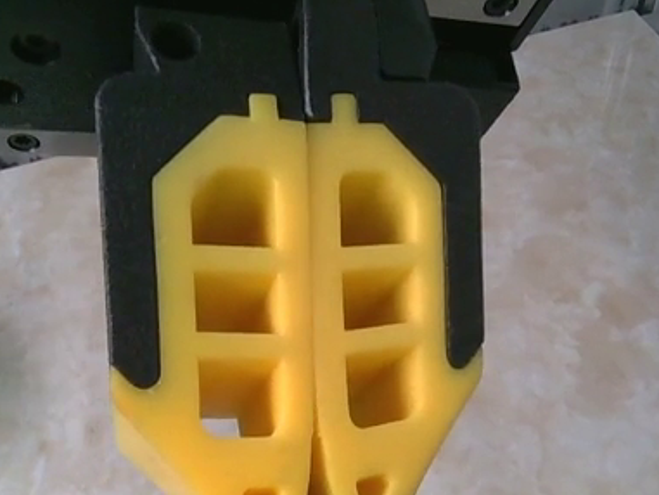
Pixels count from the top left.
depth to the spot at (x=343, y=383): 9 centimetres.
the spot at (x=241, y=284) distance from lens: 9 centimetres.
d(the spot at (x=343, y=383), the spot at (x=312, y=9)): 5 centimetres.
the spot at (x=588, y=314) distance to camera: 51 centimetres.
